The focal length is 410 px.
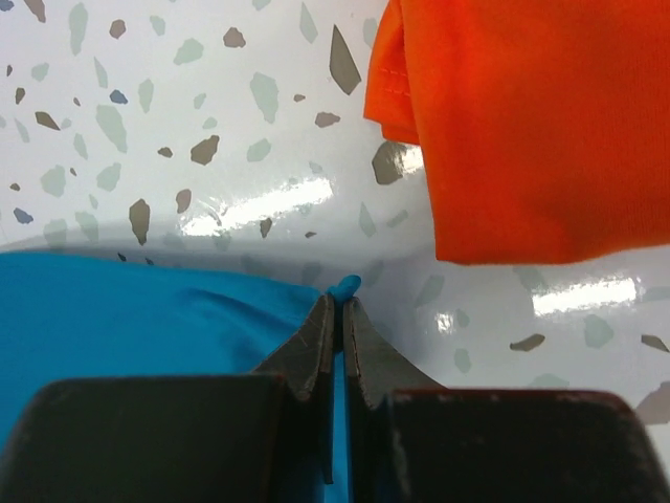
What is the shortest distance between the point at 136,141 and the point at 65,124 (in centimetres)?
4.9

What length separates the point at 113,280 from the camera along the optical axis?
0.231 meters

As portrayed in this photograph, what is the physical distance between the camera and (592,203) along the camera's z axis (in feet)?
0.367

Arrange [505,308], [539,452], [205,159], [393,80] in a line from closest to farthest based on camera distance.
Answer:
[539,452]
[393,80]
[505,308]
[205,159]

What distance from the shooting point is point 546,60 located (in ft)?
0.341

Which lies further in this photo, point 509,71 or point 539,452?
point 509,71

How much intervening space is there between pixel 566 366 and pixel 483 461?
16.6 centimetres

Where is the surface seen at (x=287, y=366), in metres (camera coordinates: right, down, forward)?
(-0.011, 0.022, 0.084)

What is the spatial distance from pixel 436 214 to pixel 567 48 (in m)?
0.055

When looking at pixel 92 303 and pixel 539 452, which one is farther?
pixel 92 303

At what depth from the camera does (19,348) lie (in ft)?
0.868

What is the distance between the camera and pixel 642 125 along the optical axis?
0.100 m

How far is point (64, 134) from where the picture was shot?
0.225m

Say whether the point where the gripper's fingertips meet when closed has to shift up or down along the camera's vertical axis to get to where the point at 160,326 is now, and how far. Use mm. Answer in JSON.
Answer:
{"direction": "down", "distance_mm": 21}

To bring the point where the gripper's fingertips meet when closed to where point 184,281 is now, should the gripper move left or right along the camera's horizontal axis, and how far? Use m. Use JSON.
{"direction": "left", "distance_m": 0.081}

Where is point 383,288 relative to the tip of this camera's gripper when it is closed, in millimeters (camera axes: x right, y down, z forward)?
(20, -4, 38)

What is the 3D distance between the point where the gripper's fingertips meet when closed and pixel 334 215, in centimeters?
5.3

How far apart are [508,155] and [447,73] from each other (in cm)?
3.0

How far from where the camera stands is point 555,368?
17.2cm

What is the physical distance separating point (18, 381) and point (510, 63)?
13.24 inches

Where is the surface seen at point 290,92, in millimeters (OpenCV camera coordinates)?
(-23, -72, 180)

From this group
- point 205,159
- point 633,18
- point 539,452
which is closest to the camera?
point 539,452

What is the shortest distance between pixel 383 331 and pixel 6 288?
0.239m

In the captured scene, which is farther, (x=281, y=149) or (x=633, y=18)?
(x=281, y=149)

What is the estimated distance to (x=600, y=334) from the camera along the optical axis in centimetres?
16.3

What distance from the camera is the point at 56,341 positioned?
0.844ft

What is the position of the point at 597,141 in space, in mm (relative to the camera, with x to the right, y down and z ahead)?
(66, -30, 106)
